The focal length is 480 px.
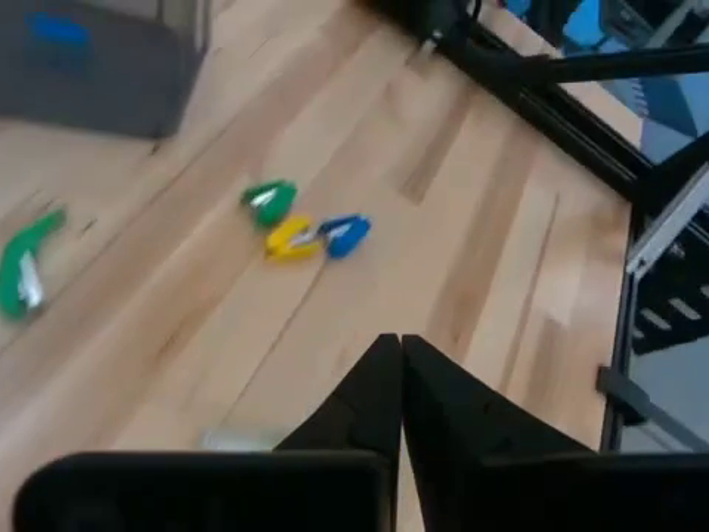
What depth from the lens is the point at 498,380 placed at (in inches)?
15.07

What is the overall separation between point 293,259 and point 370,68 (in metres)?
0.242

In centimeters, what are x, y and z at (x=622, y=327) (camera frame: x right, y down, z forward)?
(26.8, 6.1, 47.3)

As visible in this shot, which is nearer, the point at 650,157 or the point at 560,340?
the point at 560,340

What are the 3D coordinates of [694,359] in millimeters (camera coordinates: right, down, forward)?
(1343, 370, 1858)

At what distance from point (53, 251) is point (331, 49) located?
318mm

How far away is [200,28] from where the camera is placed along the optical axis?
30.9 cm

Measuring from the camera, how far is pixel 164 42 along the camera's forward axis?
38.5 centimetres

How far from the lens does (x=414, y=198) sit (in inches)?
16.93

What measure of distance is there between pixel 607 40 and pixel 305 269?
2.226 metres

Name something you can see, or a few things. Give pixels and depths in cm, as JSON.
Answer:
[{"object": "green-handled remover", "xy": [24, 266], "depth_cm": 26.5}]

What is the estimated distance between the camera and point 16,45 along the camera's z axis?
26.0 centimetres

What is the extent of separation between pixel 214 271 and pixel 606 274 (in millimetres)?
402

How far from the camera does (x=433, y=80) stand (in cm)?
52.0

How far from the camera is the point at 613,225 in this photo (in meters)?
0.546

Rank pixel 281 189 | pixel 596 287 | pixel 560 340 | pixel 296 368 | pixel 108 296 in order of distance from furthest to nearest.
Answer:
pixel 596 287 → pixel 560 340 → pixel 281 189 → pixel 296 368 → pixel 108 296

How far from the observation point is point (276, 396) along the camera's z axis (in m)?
0.304

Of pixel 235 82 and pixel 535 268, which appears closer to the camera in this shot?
pixel 235 82
